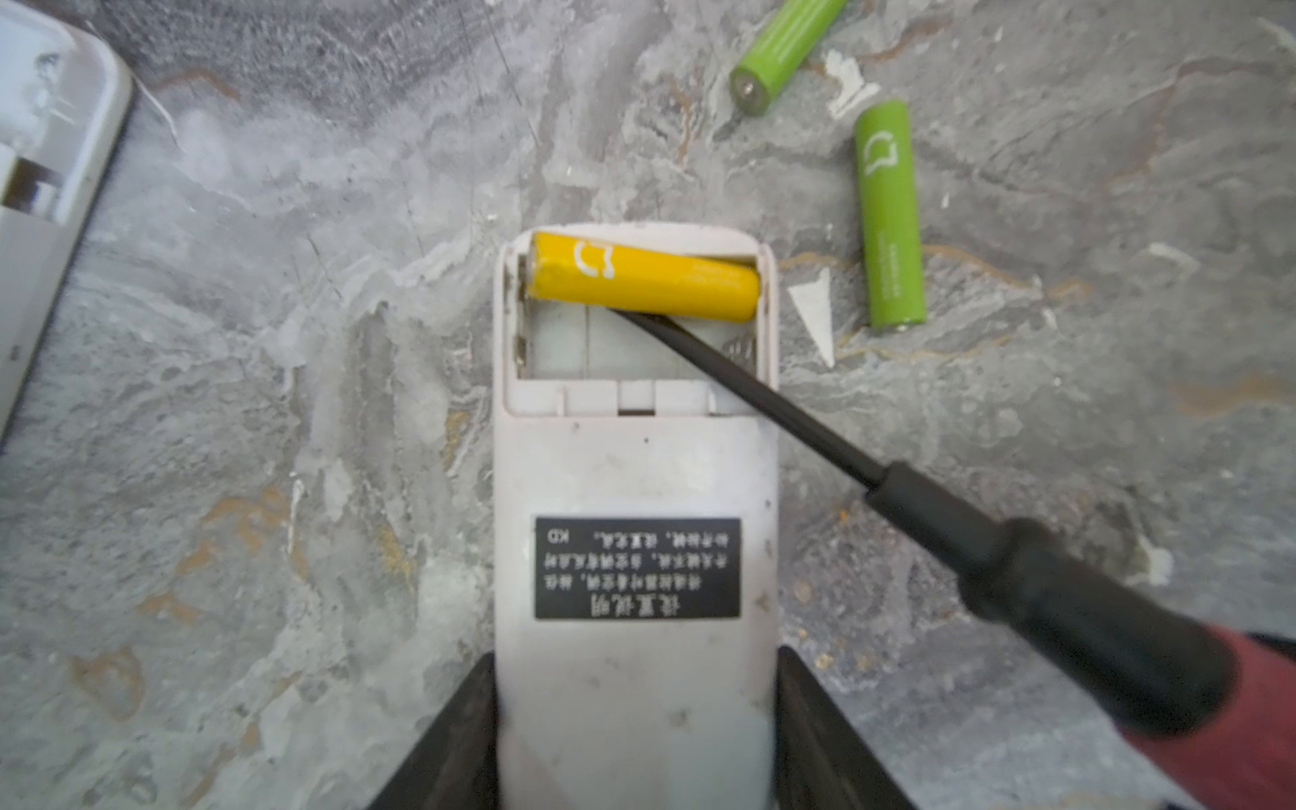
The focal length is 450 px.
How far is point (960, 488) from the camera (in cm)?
10.1
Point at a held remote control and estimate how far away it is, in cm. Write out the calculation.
Location: (635, 455)
Endpoints: (493, 516), (779, 516)
Apparent size = 779 - 493 = 286 px
True size ≈ 5.2 cm
Depth = focal length * true size / apparent size = 450 * 5.2 / 286 = 8.2 cm
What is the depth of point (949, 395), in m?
0.101
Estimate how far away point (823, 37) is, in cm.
10.2
